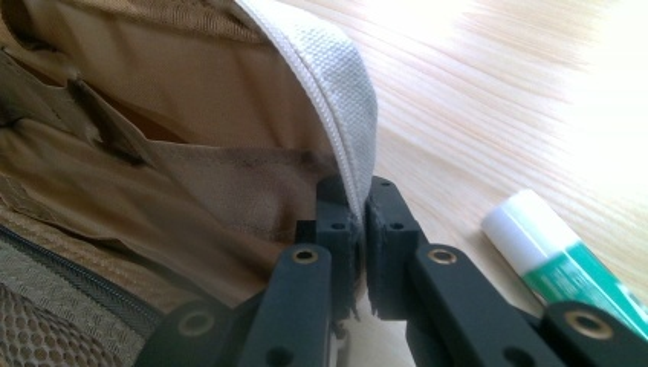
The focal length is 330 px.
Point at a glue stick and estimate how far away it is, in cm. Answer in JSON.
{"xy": [567, 265], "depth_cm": 11.9}
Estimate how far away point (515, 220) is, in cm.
13.0
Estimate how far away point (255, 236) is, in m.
0.145
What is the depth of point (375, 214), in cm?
8.1
